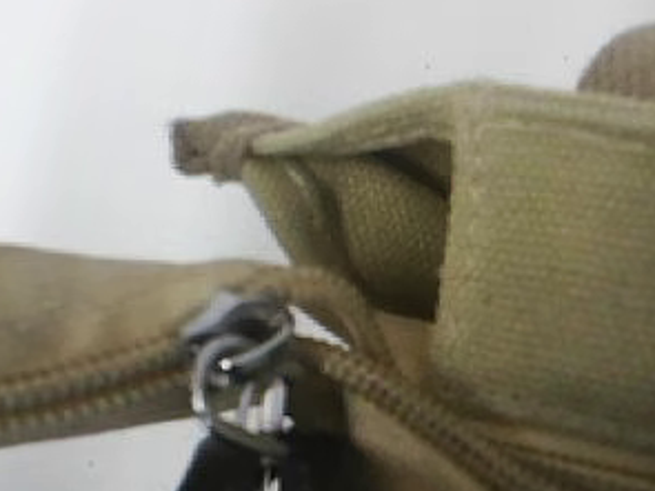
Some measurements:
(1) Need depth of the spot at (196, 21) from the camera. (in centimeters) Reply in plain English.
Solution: Looking through the camera, the spot at (196, 21) is about 43.0 centimeters away.
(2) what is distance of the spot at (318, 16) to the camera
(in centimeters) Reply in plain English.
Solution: Looking through the camera, the spot at (318, 16) is about 40.3 centimeters away.
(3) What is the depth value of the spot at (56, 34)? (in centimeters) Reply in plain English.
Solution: The spot at (56, 34) has a depth from the camera of 46.6 centimeters.
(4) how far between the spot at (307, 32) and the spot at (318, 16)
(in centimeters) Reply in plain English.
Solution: A straight line from the spot at (307, 32) to the spot at (318, 16) would be 0.7 centimeters long.
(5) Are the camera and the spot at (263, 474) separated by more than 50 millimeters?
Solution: Yes.
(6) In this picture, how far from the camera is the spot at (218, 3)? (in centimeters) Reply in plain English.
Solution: From the viewpoint of this photo, the spot at (218, 3) is 42.6 centimeters away.
